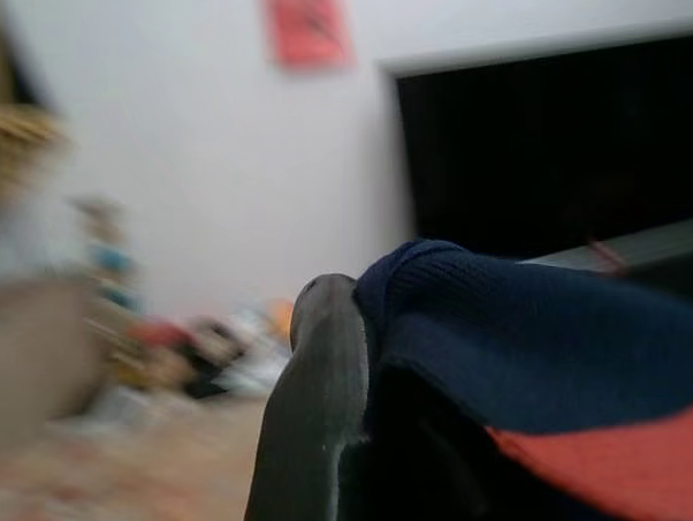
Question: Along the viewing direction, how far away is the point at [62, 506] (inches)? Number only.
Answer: 19.5

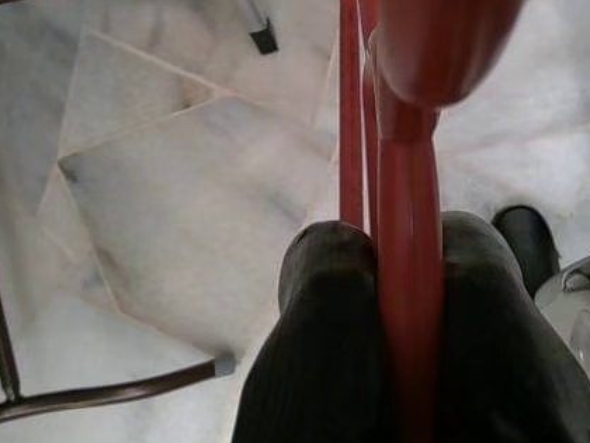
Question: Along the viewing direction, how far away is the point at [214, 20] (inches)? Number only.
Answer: 26.8

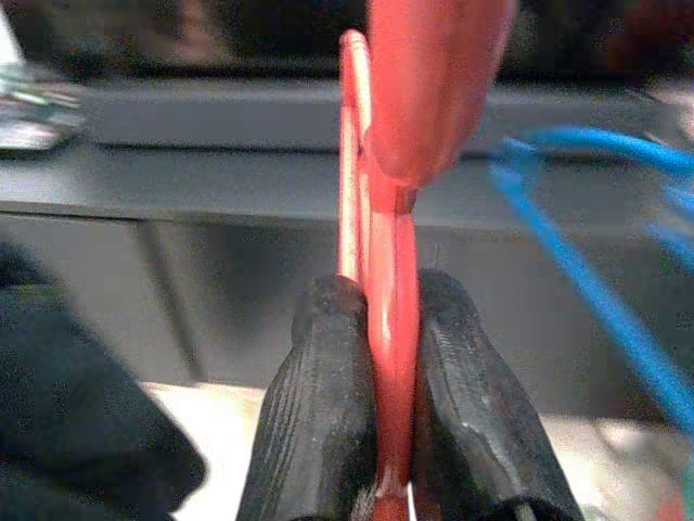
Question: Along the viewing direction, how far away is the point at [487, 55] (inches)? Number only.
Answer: 2.1

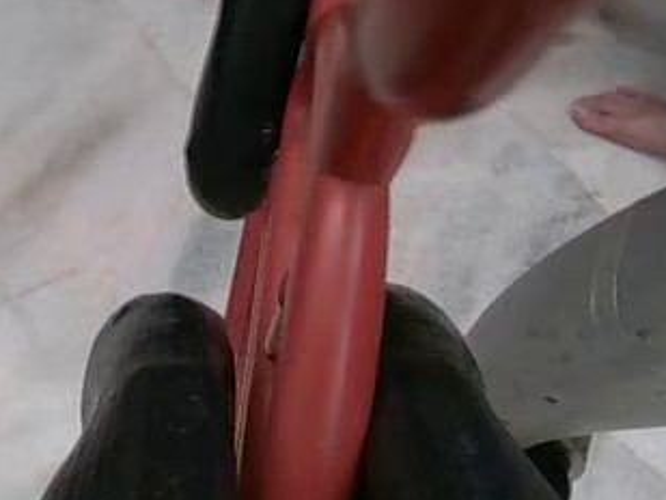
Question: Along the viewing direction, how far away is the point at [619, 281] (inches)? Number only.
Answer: 12.6

